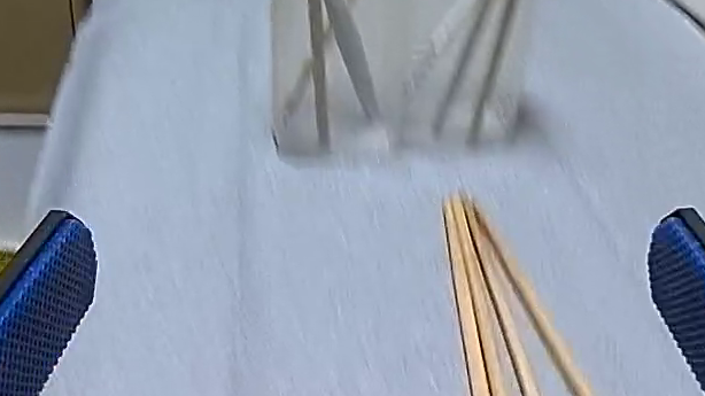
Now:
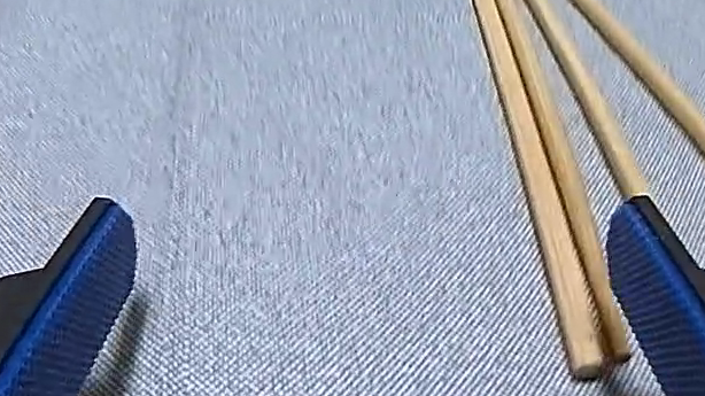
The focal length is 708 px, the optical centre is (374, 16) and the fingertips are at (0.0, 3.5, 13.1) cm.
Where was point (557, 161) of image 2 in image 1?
out of view
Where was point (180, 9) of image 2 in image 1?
[230, 379]
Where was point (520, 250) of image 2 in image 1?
out of view
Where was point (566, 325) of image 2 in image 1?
out of view
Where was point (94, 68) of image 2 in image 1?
out of view
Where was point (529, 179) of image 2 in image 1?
out of view
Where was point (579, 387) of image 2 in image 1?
out of view
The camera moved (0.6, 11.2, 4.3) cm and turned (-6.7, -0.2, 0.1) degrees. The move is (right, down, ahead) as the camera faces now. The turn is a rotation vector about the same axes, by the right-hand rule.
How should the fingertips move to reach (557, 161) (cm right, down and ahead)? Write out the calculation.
Same point in image 1: out of view, so can't triangulate
Depth ≈ 16.6 cm
Right of the camera ≈ 4.5 cm
Down from the camera ≈ 3.5 cm
From the fingertips = (right, down, depth) - fingertips = (4.5, 3.5, 16.6) - (0.0, 3.5, 13.1) = (4.5, 0.0, 3.5) cm
Between the fingers? no
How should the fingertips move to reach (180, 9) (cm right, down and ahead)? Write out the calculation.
Same point in image 1: (230, 379)
Lens distortion: too large to triangulate
Depth ≈ 21.9 cm
Right of the camera = (x - centre x) × depth / focal length = (180 - 374) × 21.9 / 708 = -6.0 cm
Down from the camera = (y - centre y) × depth / focal length = (9 - 16) × 21.9 / 708 = -0.2 cm
From the fingertips = (right, down, depth) - fingertips = (-6.0, -0.2, 21.9) - (0.0, 3.5, 13.1) = (-6.0, -3.7, 8.8) cm
Between the fingers? no
